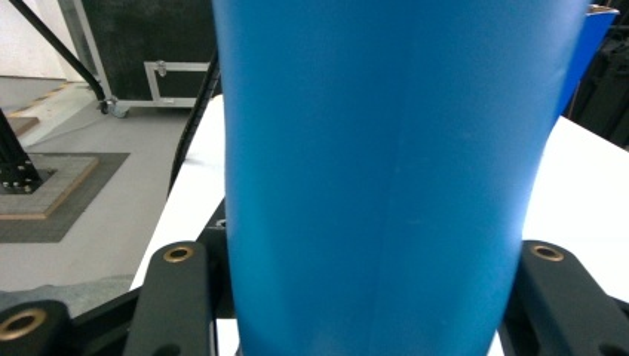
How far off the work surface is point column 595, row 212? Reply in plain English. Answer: Point column 595, row 212 is 0.0 centimetres above the work surface.
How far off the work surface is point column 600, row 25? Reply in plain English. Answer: Measured up from the work surface, point column 600, row 25 is at 15.1 centimetres.
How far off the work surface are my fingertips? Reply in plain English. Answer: The fingertips are 11.9 centimetres off the work surface.
